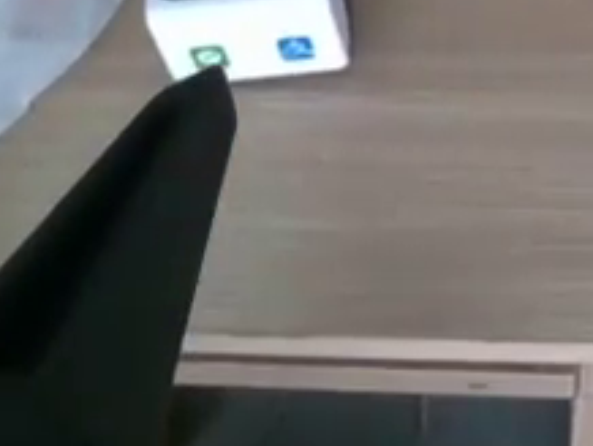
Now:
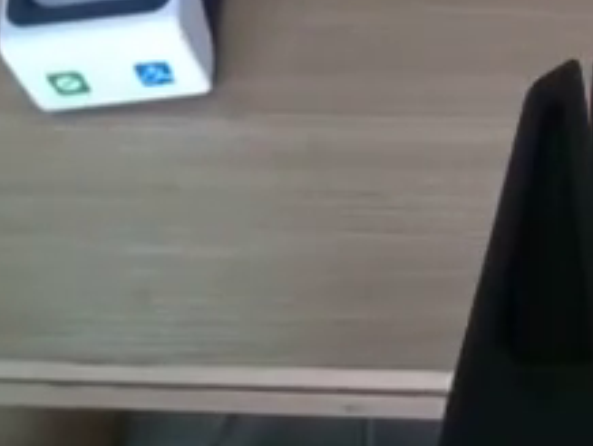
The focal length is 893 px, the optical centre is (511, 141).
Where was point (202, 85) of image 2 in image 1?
[341, 61]
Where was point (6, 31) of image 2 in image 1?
[154, 3]
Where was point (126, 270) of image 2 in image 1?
[275, 243]
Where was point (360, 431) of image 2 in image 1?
[413, 419]
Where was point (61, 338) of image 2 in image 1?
[214, 310]
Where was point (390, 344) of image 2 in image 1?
[547, 317]
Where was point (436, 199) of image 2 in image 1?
[581, 176]
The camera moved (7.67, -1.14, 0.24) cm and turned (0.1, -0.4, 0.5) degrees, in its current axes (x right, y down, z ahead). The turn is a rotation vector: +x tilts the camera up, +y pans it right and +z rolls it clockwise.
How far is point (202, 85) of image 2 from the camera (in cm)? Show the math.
Same point in image 1: (341, 61)
Lens distortion: small
Corrected for the turn = (341, 61) rotated by (-0.1, 0.4, -0.5) degrees = (347, 64)
Disparity in x = 347 - 202 = 145 px
Pixels from centre = 347 - 511 = -164 px
Depth = (focal length * move right - pixels from centre * move ahead) / disparity = (893 * 7.67 - (-164) * 0.24) / 145 = (6849.31 - (-39.36)) / 145 = 6888.67 / 145 = 47.5 cm
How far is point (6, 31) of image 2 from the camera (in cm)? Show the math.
Same point in image 1: (154, 3)
Lens distortion: small
Corrected for the turn = (154, 3) rotated by (-0.1, 0.4, -0.5) degrees = (160, 8)
Disparity in x = 160 - 6 = 154 px
Pixels from centre = 160 - 511 = -351 px
Depth = (focal length * move right - pixels from centre * move ahead) / disparity = (893 * 7.67 - (-351) * 0.24) / 154 = (6849.31 - (-84.24)) / 154 = 6933.55 / 154 = 45.0 cm
